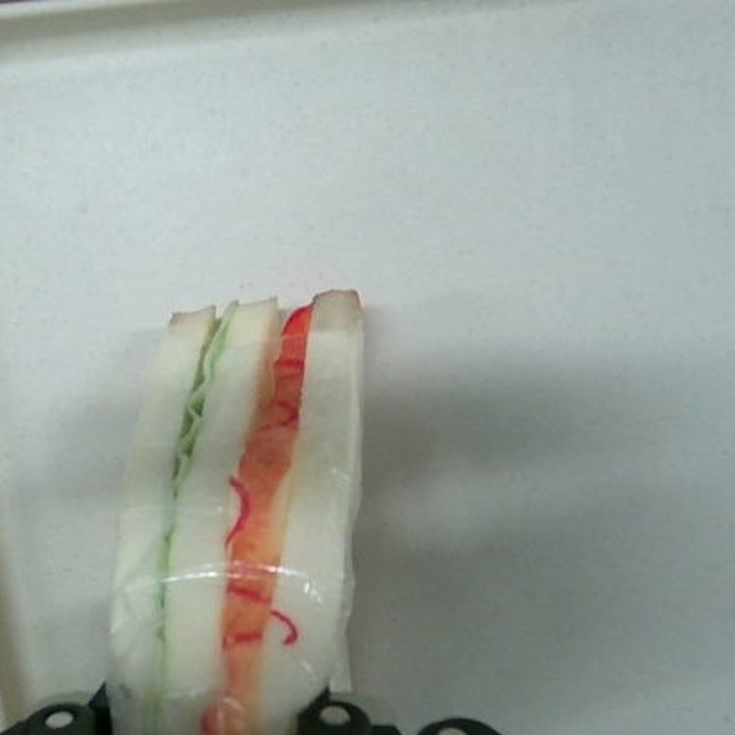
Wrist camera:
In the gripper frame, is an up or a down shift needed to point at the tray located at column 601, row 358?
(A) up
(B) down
A
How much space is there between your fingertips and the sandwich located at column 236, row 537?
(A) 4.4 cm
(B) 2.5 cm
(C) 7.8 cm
A
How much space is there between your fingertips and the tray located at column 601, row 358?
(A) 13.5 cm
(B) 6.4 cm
A
